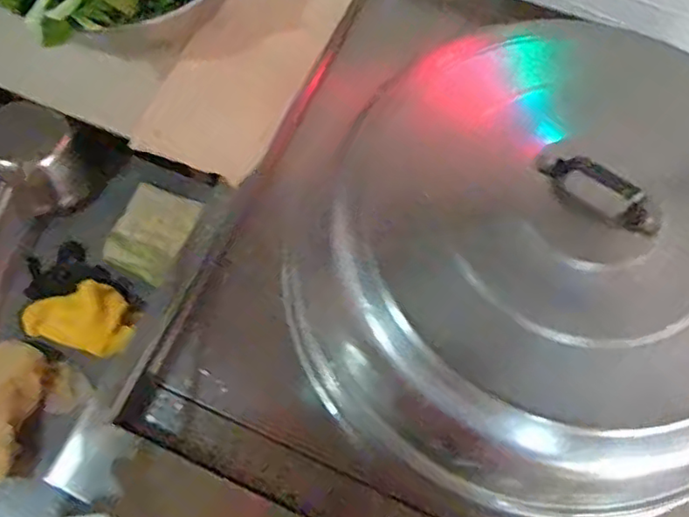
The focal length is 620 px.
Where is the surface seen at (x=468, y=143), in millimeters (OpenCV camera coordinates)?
(140, -130, 702)

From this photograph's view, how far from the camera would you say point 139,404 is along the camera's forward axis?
72.2 centimetres

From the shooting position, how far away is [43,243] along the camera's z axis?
2.773 feet

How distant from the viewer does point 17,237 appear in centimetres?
84.4

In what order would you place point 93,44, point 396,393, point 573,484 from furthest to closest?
point 93,44
point 396,393
point 573,484

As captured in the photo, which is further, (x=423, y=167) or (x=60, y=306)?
(x=60, y=306)

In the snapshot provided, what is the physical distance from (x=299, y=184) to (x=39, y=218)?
385mm

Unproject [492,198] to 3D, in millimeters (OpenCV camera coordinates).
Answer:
(164, -66, 685)

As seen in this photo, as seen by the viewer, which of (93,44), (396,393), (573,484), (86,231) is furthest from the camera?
(86,231)

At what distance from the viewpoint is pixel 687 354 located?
621mm

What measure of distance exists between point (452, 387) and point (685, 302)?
0.811 ft

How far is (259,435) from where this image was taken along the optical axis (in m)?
0.711

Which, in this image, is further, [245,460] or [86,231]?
[86,231]

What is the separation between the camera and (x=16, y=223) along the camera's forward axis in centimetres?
83.7

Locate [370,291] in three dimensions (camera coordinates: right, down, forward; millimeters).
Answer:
(30, 38, 720)

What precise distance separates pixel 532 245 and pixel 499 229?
0.040 meters

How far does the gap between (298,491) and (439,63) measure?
0.514 meters

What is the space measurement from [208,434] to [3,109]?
19.22 inches

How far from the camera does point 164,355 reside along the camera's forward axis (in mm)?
743

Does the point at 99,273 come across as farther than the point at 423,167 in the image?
Yes

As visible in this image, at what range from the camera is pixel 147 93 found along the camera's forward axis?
83.2 cm

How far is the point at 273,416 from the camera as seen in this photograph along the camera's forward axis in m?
0.715

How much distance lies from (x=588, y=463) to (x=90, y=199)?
2.319ft
